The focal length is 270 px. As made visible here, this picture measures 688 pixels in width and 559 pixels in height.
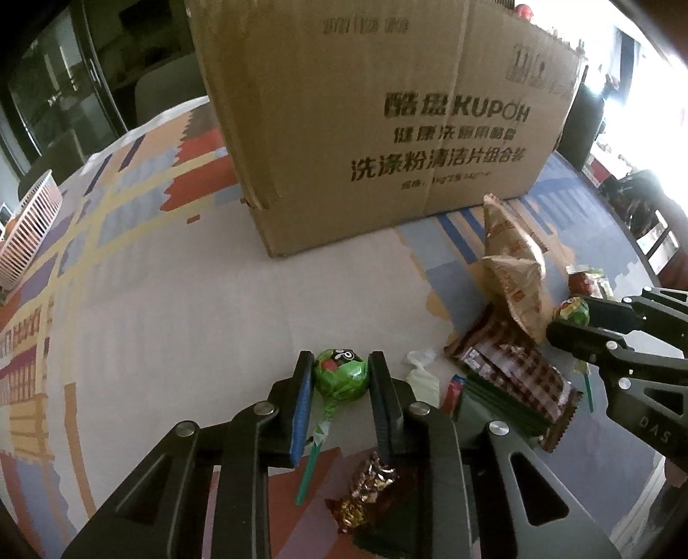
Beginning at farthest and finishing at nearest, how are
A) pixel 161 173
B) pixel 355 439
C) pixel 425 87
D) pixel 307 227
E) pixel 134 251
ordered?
pixel 161 173, pixel 134 251, pixel 307 227, pixel 355 439, pixel 425 87

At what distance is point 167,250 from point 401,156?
180 millimetres

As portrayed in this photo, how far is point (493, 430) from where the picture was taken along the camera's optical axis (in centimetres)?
6.2

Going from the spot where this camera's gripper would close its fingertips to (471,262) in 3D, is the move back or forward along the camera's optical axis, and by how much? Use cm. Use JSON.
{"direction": "forward", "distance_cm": 2.8}

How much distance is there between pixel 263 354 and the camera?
5.31 inches

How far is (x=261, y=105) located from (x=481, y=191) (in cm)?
15.7

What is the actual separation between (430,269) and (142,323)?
0.644ft

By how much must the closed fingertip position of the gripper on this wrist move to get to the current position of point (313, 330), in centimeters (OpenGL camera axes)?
(-1.5, 1.4, -1.0)

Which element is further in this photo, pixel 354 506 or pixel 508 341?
pixel 508 341

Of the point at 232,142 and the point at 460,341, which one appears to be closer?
the point at 232,142

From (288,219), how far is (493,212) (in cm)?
12.1

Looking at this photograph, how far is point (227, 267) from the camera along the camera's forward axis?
6.41 inches

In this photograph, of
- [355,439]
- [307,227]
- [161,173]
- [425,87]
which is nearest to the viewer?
[425,87]

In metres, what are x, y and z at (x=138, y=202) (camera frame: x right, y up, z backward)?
(-0.218, 0.097, -0.211)

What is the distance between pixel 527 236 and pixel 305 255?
0.139m

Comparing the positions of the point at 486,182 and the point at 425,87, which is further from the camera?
the point at 486,182

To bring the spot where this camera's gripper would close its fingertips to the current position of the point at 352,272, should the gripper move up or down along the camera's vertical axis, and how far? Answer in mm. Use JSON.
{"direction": "up", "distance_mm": 46}

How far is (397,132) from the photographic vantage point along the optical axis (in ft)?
0.341

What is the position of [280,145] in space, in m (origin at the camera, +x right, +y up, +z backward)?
(-0.024, 0.059, -0.093)

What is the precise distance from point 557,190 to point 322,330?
28.7cm

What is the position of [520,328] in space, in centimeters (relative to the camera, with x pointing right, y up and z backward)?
(10.3, -2.1, -12.7)

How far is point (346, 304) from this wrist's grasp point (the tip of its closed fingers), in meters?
0.033

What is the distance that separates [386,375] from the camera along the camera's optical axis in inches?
3.83

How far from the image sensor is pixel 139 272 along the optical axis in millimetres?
165

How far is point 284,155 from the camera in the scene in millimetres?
98

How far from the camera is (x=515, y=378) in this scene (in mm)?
113

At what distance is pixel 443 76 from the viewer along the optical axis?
0.261ft
